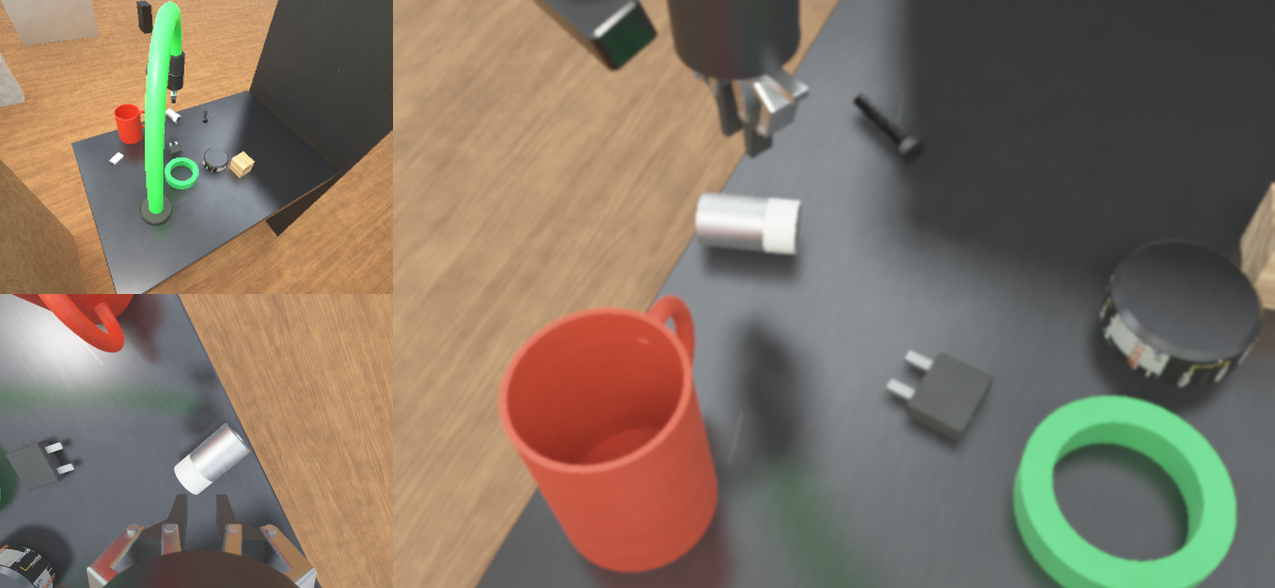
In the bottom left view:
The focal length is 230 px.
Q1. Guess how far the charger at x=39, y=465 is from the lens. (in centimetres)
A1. The camera is 21.2cm from the charger at x=39, y=465.

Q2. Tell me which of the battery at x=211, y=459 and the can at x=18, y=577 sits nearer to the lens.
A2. The nearer one is the battery.

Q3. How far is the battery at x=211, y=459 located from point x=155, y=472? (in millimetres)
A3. That's roughly 69mm.

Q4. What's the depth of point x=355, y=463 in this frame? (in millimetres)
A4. I'd estimate 923mm.

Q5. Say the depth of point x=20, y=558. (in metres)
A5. Maybe 0.237m.

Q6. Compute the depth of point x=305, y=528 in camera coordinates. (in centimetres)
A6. 101.6cm or so.

